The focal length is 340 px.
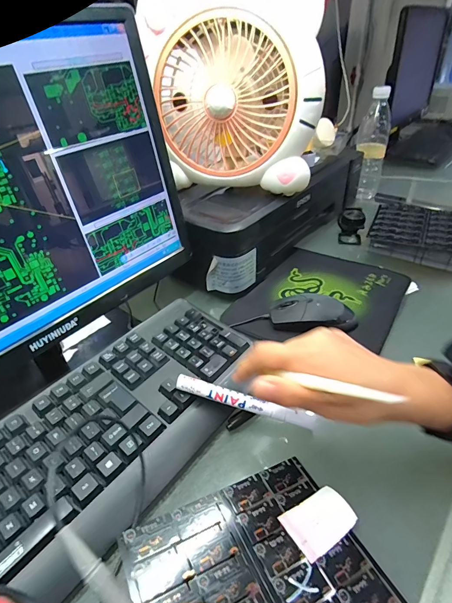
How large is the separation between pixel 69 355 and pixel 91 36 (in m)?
0.388

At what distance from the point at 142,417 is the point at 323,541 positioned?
7.25 inches

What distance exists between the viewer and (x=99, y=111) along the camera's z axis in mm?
355

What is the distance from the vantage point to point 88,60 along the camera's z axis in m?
0.339

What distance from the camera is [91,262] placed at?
38.9cm

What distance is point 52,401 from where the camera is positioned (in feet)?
1.124

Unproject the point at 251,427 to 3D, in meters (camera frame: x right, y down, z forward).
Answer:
(0.026, 0.131, 0.362)

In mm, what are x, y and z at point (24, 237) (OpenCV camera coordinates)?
(-200, -63, 330)

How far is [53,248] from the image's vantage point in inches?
13.94

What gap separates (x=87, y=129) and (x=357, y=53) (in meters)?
1.668

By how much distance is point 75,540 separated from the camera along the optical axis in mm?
164

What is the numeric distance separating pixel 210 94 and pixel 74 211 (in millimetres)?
238

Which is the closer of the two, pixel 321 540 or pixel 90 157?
pixel 321 540

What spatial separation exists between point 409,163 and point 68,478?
1138 millimetres

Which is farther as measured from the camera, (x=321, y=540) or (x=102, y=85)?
(x=102, y=85)

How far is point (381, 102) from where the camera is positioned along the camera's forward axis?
721 mm

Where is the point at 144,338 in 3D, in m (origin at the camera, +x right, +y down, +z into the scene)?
(-0.100, 0.044, 0.412)

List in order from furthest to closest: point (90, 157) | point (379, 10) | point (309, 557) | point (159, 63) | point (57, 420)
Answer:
point (379, 10) > point (159, 63) > point (90, 157) > point (57, 420) > point (309, 557)

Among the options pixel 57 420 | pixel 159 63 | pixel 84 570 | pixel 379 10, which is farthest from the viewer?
pixel 379 10

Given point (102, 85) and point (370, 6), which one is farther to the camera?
point (370, 6)

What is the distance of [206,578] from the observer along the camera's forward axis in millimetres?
237

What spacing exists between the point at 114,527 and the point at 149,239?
31.2cm

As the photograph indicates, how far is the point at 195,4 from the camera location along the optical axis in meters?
0.415
